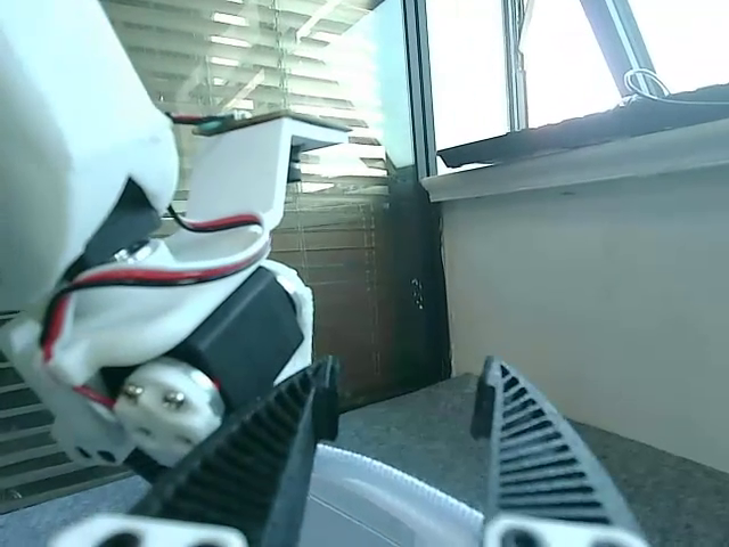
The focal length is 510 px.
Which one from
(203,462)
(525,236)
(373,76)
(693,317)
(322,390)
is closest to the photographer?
(203,462)

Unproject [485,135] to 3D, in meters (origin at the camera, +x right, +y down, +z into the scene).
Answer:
(0.150, -0.194, 0.719)

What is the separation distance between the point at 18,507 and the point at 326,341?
341 millimetres

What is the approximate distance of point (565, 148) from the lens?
1.508 feet

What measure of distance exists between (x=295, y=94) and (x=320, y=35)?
80 millimetres

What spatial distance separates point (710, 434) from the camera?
42.1cm

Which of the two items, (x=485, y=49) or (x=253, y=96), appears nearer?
(x=253, y=96)

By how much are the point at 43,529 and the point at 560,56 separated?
0.83 m

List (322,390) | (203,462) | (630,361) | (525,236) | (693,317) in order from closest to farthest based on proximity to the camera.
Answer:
(203,462) → (322,390) → (693,317) → (630,361) → (525,236)

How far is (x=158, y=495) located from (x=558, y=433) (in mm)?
70

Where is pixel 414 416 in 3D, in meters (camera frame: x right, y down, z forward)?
(0.040, 0.160, 0.577)

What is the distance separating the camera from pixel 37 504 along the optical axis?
0.45 m

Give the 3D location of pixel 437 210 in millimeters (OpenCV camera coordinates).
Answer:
(81, -86, 690)

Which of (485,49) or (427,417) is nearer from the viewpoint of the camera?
(427,417)

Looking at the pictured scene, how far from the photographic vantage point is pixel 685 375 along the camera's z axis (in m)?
0.44

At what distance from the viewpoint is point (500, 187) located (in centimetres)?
55.3

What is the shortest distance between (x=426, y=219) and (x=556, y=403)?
0.28 meters

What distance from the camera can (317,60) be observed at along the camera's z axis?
24.41 inches

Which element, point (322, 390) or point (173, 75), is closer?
point (322, 390)

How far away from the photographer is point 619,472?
0.42m

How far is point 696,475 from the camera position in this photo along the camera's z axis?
405mm

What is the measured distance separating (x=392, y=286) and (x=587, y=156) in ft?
1.02

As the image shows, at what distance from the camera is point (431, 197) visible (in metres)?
0.68
